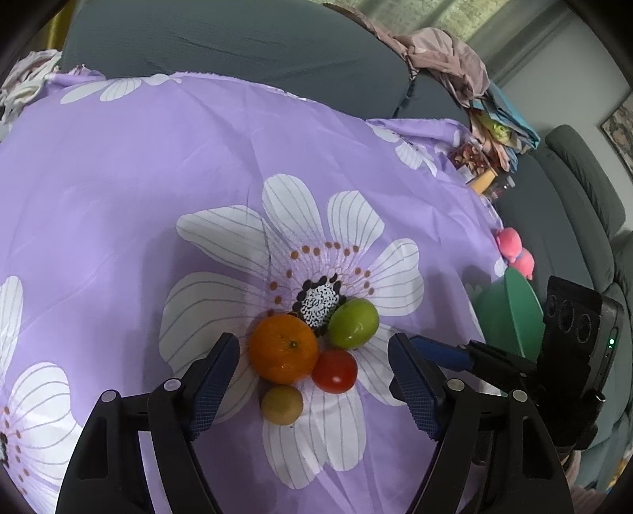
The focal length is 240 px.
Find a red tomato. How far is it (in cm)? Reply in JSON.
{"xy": [335, 372], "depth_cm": 14.9}
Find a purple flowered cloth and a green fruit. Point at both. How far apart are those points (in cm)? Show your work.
Purple flowered cloth: pixel (168, 213), depth: about 15.1 cm
Green fruit: pixel (352, 325), depth: about 16.9 cm
Offset in the image plane: about 15.6 cm
Depth offset = 16.9 - 15.1 = 1.8 cm
Total distance = sqrt(offset in the image plane^2 + depth offset^2) = sqrt(15.6^2 + 1.8^2) = 15.7 cm
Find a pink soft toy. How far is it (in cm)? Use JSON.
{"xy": [508, 241], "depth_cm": 53.7}
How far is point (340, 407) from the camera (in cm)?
16.1
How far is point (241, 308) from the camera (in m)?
0.15
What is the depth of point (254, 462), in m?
0.10
